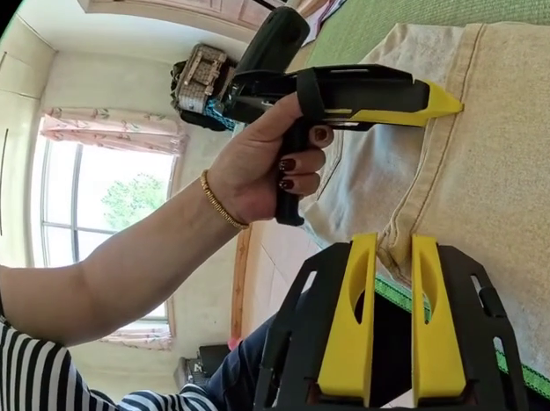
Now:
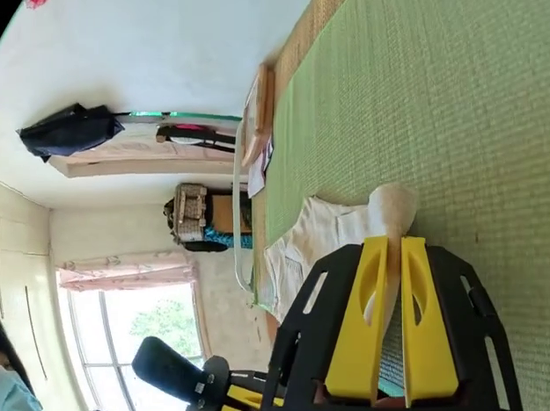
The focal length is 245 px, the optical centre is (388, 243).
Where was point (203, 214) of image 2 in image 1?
[213, 82]
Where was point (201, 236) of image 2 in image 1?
[202, 107]
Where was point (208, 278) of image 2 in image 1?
[193, 157]
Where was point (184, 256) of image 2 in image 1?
[176, 125]
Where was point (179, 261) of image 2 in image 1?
[170, 129]
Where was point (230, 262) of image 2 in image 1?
[220, 145]
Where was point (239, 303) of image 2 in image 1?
hidden
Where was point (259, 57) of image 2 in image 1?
out of view
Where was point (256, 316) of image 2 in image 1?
hidden
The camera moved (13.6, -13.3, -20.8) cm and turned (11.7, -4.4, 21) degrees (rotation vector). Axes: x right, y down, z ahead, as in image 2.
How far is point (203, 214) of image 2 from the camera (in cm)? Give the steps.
Match in image 1: (213, 82)
Lens distortion: too large to triangulate
Depth: about 188.4 cm
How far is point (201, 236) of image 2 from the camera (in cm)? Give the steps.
Match in image 1: (202, 107)
Lens distortion: too large to triangulate
Depth: about 202.5 cm
